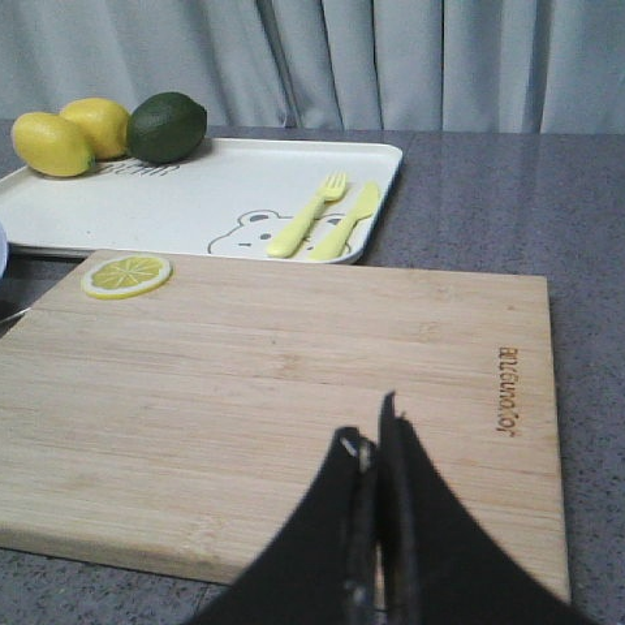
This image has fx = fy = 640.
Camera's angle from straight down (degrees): 57
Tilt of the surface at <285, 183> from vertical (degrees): 90
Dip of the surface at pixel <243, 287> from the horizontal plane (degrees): 1
